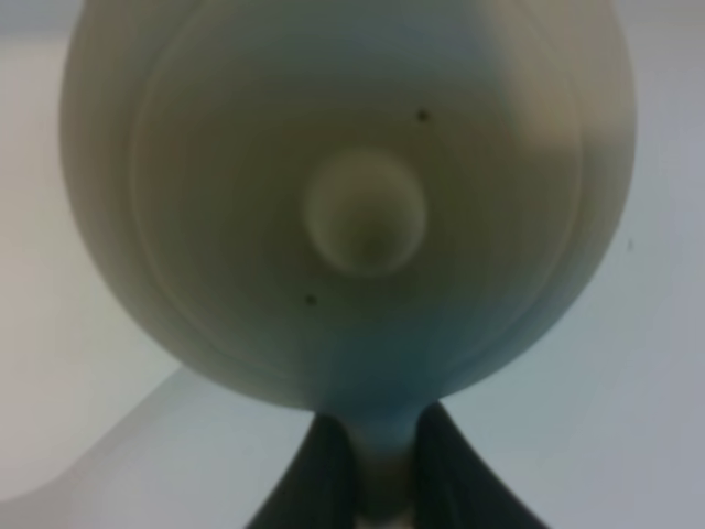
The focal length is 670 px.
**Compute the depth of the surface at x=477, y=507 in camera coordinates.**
Approximately 0.083 meters.

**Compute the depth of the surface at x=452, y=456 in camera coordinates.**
Approximately 0.096 meters.

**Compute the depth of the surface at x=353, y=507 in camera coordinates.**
Approximately 0.103 meters.

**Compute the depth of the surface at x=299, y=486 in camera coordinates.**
Approximately 0.090 meters.

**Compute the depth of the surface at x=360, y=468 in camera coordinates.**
Approximately 0.107 meters.

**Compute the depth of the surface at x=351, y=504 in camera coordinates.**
Approximately 0.101 meters.

